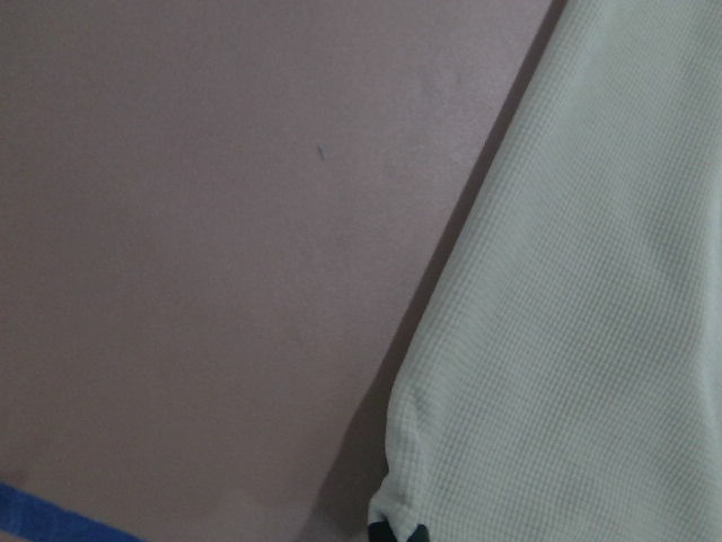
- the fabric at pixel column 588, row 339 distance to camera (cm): 19.2
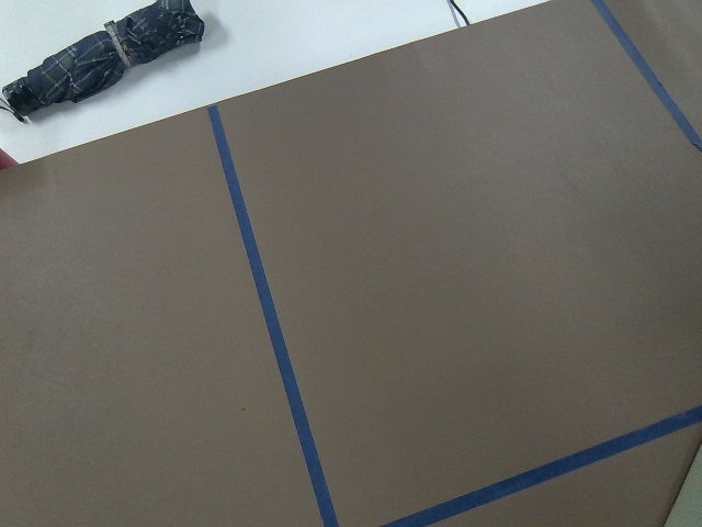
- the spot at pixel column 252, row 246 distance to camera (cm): 43.8
